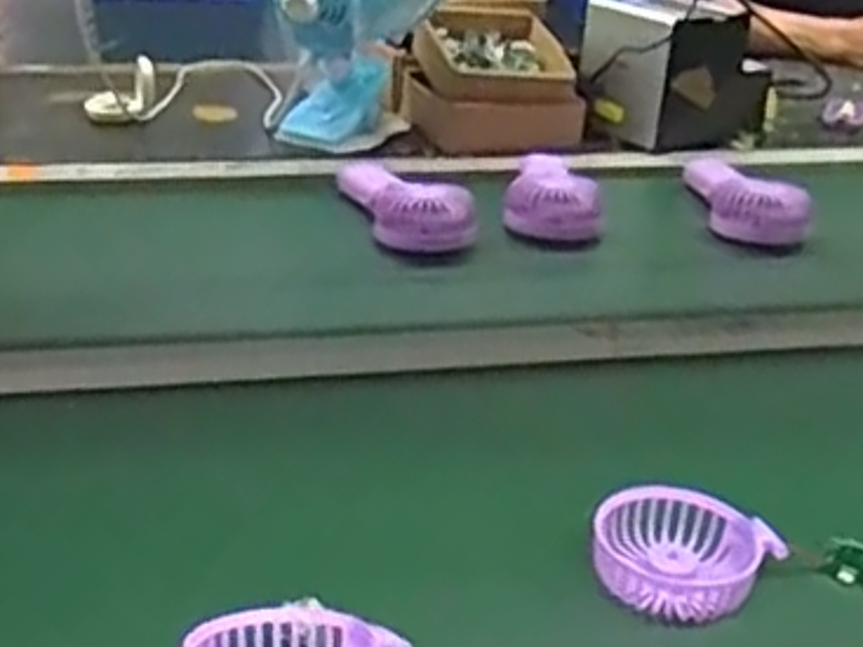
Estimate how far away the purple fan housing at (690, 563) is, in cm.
74.3
